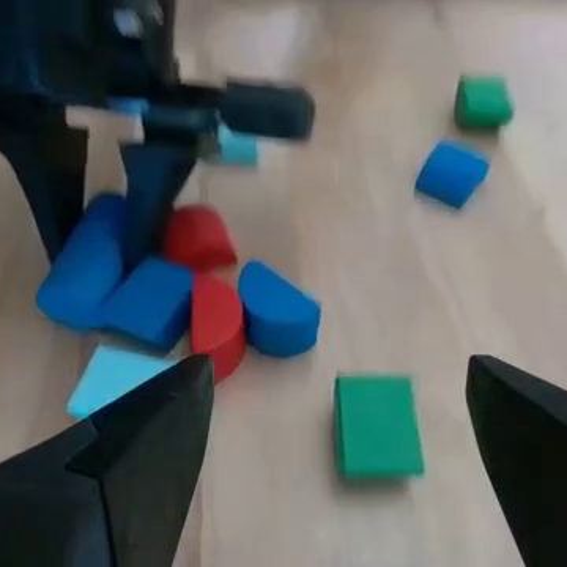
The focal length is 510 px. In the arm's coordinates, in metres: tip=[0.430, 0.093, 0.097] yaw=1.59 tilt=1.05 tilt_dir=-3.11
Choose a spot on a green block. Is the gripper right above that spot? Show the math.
Green block: pixel (375, 408)
Where the gripper would land: (326, 512)
Offset right in the picture ≈ 0.019 m
Offset up in the picture ≈ 0.032 m
Picture right, in the arm's axes = (cos(yaw), sin(yaw)) = (cos(1.59), sin(1.59)) = (-0.019, 1.000)
Picture up, in the arm's axes = (-sin(yaw), cos(yaw)) = (-1.000, -0.019)
Move = offset right · picture right + offset up · picture up = 0.019 · (-0.019, 1.000) + 0.032 · (-1.000, -0.019) = (-0.032, 0.018) m
Target = tip + move = (0.430, 0.093) + (-0.032, 0.018) = (0.398, 0.111) m
Length of the move = √((-0.032)² + 0.018²) = 0.037 m
Lined up (within 0.02 m)? 0.037 ≥ 0.02, so no
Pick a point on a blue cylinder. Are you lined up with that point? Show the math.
Blue cylinder: pixel (455, 167)
Where the gripper would land: (326, 512)
Offset right in the picture ≈ 0.077 m
Offset up in the picture ≈ 0.175 m
Picture right, in the arm's axes = (cos(yaw), sin(yaw)) = (cos(1.59), sin(1.59)) = (-0.019, 1.000)
Picture up, in the arm's axes = (-sin(yaw), cos(yaw)) = (-1.000, -0.019)
Move = offset right · picture right + offset up · picture up = 0.077 · (-0.019, 1.000) + 0.175 · (-1.000, -0.019) = (-0.176, 0.074) m
Target = tip + move = (0.430, 0.093) + (-0.176, 0.074) = (0.254, 0.167) m
Length of the move = √((-0.176)² + 0.074²) = 0.191 m
Lined up (within 0.02 m)? 0.191 ≥ 0.02, so no
